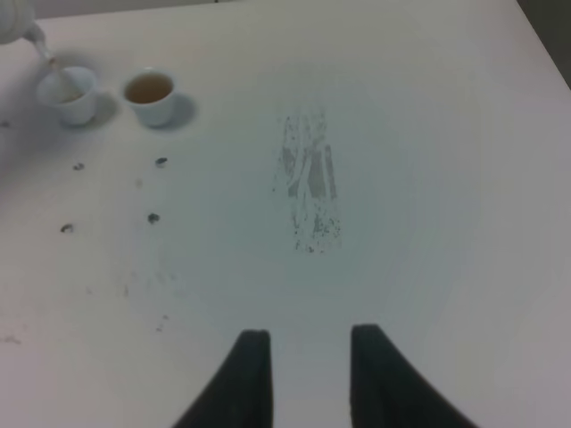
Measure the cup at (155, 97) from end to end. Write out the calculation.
Physical size: about 5.3 cm
Edge pixels: (136, 73), (171, 118)
Apparent size = sqrt((171 - 136)^2 + (118 - 73)^2) = 57 px
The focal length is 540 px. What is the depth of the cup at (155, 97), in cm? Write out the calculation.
Distance from the camera = focal length * physical size / apparent size = 540 * 5.3 / 57 = 50.2 cm
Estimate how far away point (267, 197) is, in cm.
46.6
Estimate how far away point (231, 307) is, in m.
0.400
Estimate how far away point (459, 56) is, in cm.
58.0
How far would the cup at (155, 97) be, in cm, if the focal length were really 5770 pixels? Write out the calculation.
Distance from the camera = focal length * physical size / apparent size = 5770 * 5.3 / 57 = 536.5 cm
